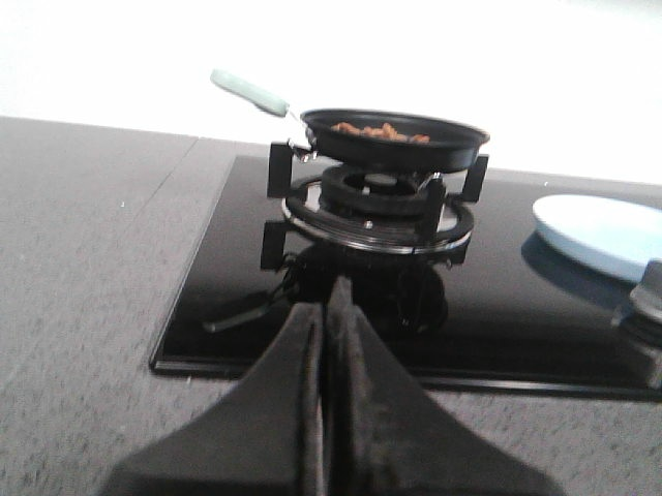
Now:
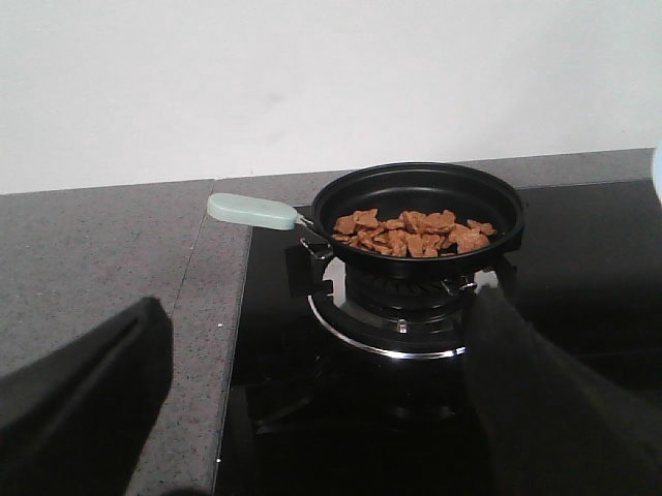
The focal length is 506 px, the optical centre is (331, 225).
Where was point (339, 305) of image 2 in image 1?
[312, 210]
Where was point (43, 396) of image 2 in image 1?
on the gripper
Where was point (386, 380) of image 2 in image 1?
[349, 259]
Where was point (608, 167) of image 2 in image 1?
[558, 182]
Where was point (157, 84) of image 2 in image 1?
[164, 33]
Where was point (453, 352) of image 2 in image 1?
[411, 250]
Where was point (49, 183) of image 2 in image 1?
[35, 111]
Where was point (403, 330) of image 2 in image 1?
[369, 227]
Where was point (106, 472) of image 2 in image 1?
on the gripper
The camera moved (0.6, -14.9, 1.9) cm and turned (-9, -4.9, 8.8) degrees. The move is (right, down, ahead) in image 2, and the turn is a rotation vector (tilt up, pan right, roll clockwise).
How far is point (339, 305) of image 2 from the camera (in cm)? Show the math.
Same point in image 1: (312, 210)
Lens distortion: small
With the camera's turn undone = (312, 210) rotated by (9, 4.9, -8.8) degrees = (347, 129)
Shift in y = 129 - 305 = -176 px
Pixels from centre = 129 - 225 = -96 px
Depth = (focal length × move down - pixels from centre × move ahead) / shift = (506 × (-14.9) - (-96) × 1.9) / (-176) = (-7539.4 - (-182.4)) / (-176) = -7357 / (-176) = 41.8 cm
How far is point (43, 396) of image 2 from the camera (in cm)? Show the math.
Same point in image 1: it moves with the camera, so can't triangulate
Depth ≈ 7.0 cm
